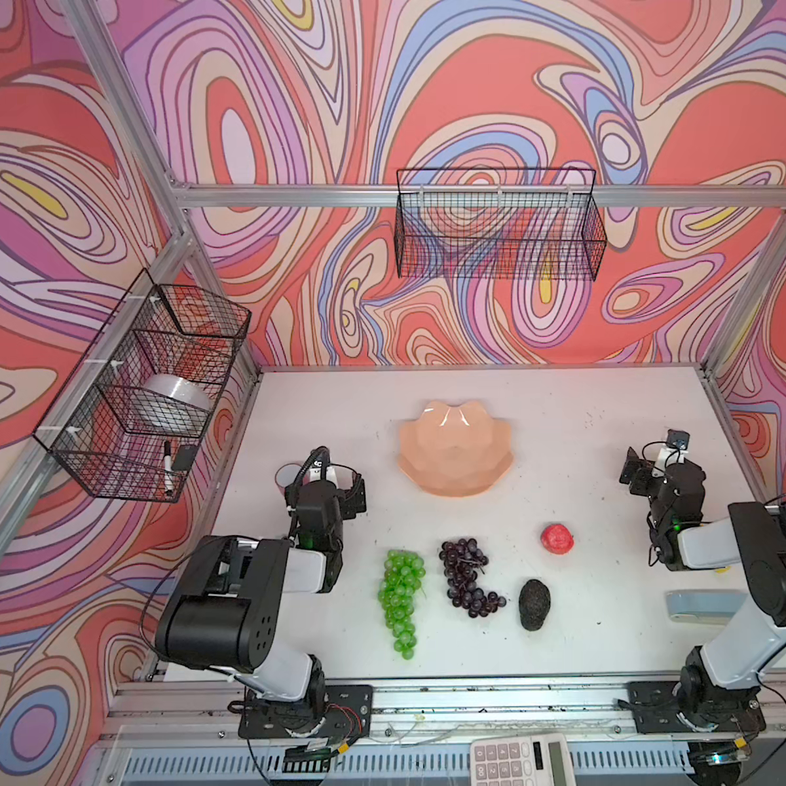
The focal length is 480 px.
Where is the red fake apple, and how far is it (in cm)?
(557, 539), 89.2 cm
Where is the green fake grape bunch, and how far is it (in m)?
(403, 569), 0.848 m
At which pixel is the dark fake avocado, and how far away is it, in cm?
(534, 597), 81.6 cm
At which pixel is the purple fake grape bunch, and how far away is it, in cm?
(462, 561), 86.2 cm
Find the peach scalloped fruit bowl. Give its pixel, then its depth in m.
(447, 448), 1.076 m
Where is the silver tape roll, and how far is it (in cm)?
(170, 392), 74.6 cm
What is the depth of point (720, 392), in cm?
125.4
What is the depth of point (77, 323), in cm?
70.5
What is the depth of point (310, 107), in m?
0.82
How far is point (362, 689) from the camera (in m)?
0.76
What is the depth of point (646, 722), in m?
0.74
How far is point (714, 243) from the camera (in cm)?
103.8
